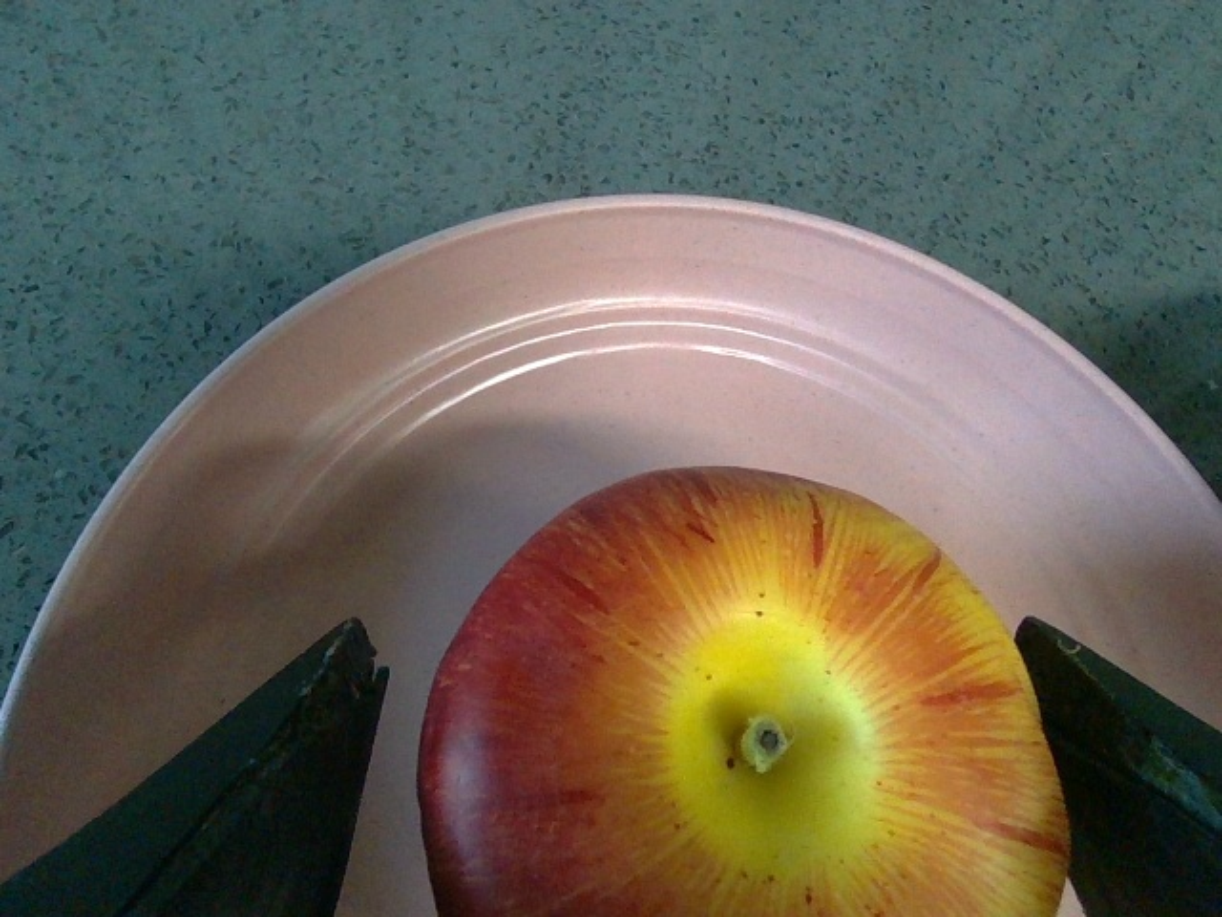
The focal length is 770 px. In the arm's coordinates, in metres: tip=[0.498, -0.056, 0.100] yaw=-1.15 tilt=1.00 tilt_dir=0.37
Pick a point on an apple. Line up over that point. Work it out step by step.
Apple: pixel (764, 709)
Spot straight below the gripper: (677, 629)
Offset right in the image ≈ 0.003 m
Offset up in the image ≈ -0.015 m
Image right, in the arm's axes = (cos(yaw), sin(yaw)) = (cos(-1.15), sin(-1.15)) = (0.408, -0.913)
Image up, in the arm's axes = (-sin(yaw), cos(yaw)) = (0.913, 0.408)
Move = offset right × image right + offset up × image up = 0.003 × (0.408, -0.913) + (-0.015) × (0.913, 0.408) = (-0.012, -0.009) m
Target = tip + move = (0.498, -0.056) + (-0.012, -0.009) = (0.486, -0.065) m
Distance to move = √((-0.012)² + (-0.009)²) = 0.015 m
Lined up already (within 0.02 m)? 0.015 < 0.02, so yes
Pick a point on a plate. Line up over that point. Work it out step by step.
Plate: pixel (575, 365)
Spot straight below the gripper: (677, 629)
Offset right in the image ≈ -0.014 m
Offset up in the image ≈ 0.058 m
Image right, in the arm's axes = (cos(yaw), sin(yaw)) = (cos(-1.15), sin(-1.15)) = (0.408, -0.913)
Image up, in the arm's axes = (-sin(yaw), cos(yaw)) = (0.913, 0.408)
Move = offset right × image right + offset up × image up = -0.014 × (0.408, -0.913) + 0.058 × (0.913, 0.408) = (0.047, 0.036) m
Target = tip + move = (0.498, -0.056) + (0.047, 0.036) = (0.545, -0.020) m
Distance to move = √(0.047² + 0.036²) = 0.059 m
Lined up already (within 0.02 m)? 0.059 ≥ 0.02, so no
